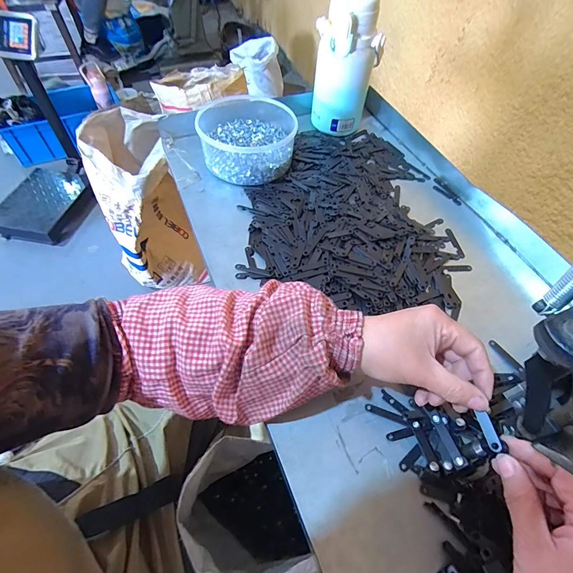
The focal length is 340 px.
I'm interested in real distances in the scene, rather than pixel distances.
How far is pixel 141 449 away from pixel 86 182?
159.9cm

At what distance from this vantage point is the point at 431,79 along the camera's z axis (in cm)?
140.8

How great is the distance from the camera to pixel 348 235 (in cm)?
44.2

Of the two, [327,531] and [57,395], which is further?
[327,531]

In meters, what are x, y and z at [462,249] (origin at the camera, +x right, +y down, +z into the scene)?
(0.244, -0.052, 0.461)

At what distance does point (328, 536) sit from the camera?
27.3 cm

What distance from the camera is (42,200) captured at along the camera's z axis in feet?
5.019

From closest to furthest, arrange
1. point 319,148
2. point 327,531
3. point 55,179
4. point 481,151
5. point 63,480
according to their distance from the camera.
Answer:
point 327,531
point 63,480
point 319,148
point 481,151
point 55,179

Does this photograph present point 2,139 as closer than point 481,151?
No

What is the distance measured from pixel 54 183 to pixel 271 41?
141.7 centimetres

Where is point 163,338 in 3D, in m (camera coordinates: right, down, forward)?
(-0.108, 0.045, 0.299)

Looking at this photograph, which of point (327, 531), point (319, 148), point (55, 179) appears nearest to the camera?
point (327, 531)

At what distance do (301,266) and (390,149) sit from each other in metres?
0.332

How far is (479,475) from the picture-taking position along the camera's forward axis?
0.290 metres

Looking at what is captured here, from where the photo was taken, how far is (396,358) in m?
0.269

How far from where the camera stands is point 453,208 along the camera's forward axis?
50.9 centimetres

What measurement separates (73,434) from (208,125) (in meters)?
0.499

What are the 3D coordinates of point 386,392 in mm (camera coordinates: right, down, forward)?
(103, 107, 342)

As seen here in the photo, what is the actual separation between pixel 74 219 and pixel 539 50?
1.857m

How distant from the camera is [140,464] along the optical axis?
0.474 metres

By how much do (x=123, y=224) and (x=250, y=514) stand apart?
867 mm

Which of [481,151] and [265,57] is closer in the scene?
[481,151]

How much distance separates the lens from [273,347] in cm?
29.0
